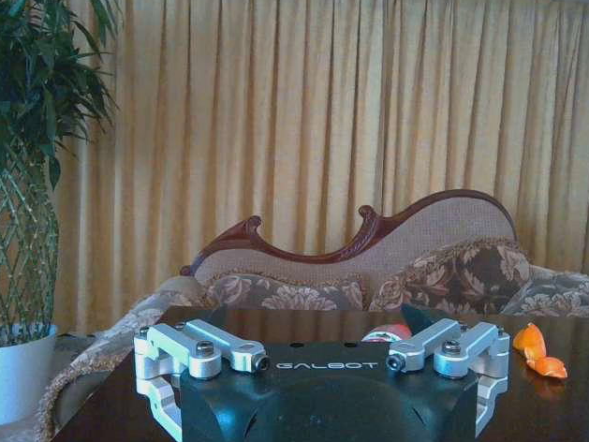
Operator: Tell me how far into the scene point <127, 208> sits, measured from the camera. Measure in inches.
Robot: About 88.3 inches
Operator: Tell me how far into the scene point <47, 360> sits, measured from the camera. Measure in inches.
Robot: About 65.0 inches
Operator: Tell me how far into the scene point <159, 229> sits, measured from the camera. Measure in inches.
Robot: About 90.6 inches
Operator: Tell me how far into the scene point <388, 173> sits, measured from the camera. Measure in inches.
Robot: About 93.3 inches
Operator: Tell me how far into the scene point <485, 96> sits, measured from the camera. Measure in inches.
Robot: About 94.9 inches
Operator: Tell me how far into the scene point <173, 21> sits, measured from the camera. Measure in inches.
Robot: About 86.5 inches
